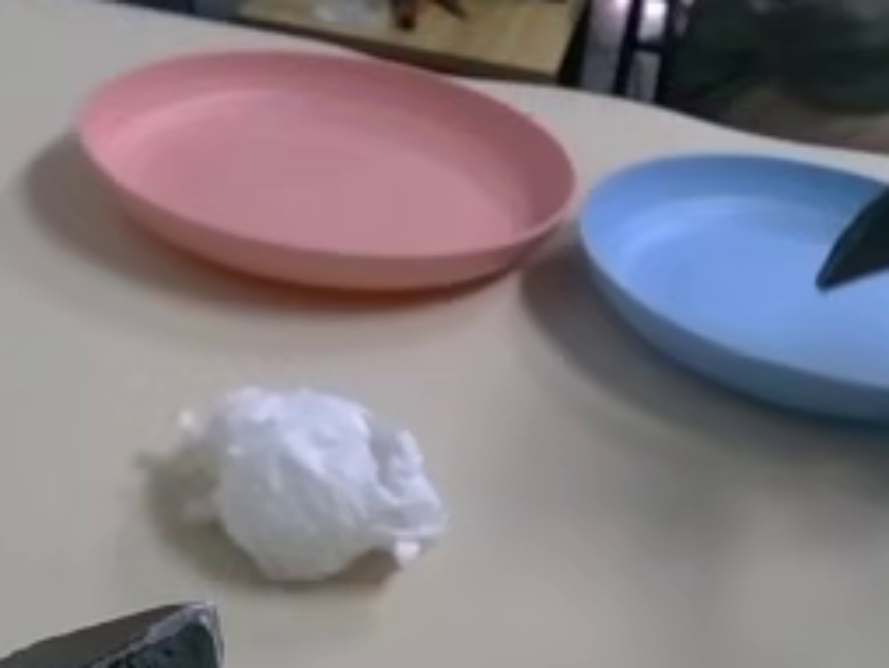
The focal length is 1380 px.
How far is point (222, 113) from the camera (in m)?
0.566
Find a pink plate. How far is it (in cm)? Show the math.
Pixel: (334, 173)
Endpoints: (86, 147), (570, 195)
Size in pixels = √((570 − 86)² + (195 − 147)²) = 486 px
Actual size ≈ 18.2 cm
Distance = focal length × actual size / size in pixels = 1380 × 18.2 / 486 = 51.7 cm
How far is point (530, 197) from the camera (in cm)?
55.1
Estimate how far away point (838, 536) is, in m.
0.409
